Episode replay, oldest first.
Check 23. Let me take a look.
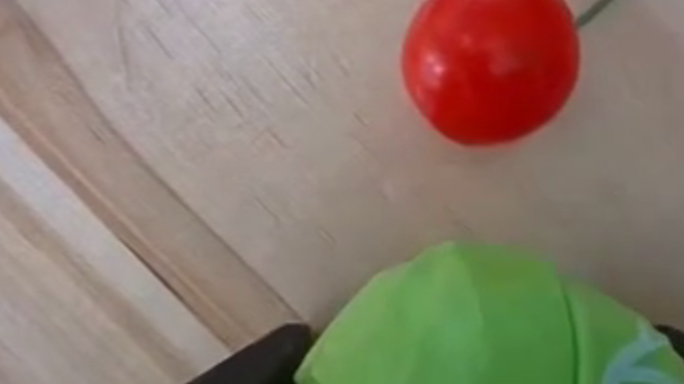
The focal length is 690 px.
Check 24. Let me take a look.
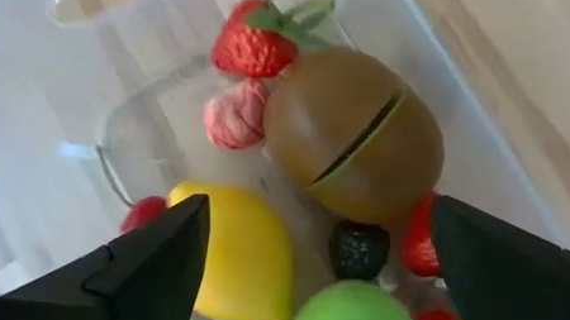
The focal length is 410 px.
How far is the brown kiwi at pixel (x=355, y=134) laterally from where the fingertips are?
Right 0.9 centimeters

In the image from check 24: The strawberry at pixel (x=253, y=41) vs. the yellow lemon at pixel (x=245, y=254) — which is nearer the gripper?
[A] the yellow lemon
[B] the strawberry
A

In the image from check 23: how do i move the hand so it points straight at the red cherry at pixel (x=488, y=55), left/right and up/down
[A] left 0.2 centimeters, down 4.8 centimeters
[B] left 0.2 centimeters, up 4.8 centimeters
B

